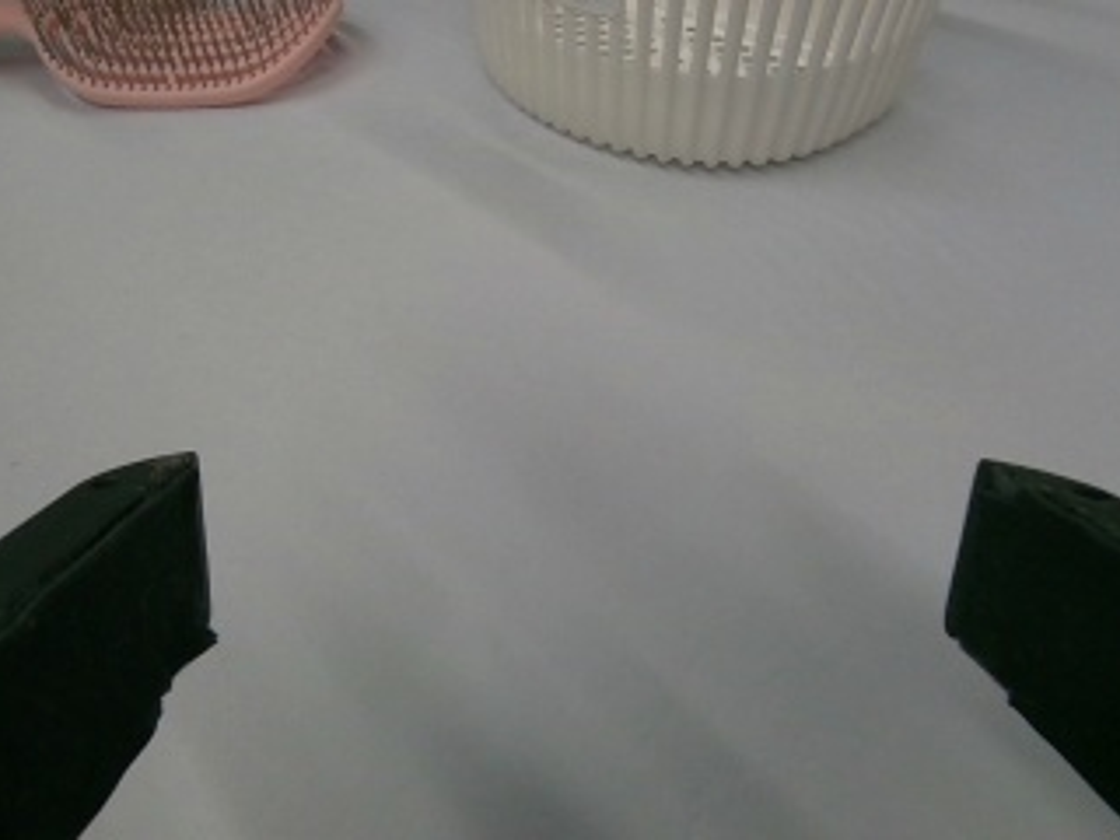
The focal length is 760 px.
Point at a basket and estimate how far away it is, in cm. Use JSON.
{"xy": [715, 82], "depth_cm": 20.6}
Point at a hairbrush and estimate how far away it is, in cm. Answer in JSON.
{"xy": [141, 54], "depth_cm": 28.9}
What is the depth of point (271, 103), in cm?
27.6
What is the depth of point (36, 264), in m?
0.229
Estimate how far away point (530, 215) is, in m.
0.223
